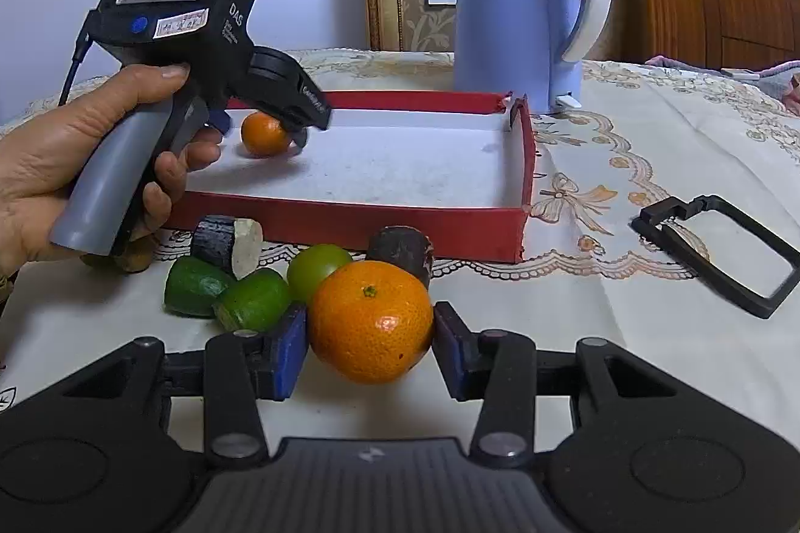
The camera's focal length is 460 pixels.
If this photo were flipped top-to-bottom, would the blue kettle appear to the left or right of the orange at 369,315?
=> Right.
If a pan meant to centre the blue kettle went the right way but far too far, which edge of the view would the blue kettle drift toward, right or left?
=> Left.
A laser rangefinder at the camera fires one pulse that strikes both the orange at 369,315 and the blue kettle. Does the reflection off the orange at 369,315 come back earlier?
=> Yes.
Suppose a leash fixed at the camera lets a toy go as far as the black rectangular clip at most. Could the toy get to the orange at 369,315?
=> Yes.
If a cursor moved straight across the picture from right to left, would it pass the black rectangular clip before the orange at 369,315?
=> Yes.
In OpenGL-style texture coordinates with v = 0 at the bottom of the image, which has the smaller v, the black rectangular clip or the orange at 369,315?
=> The orange.
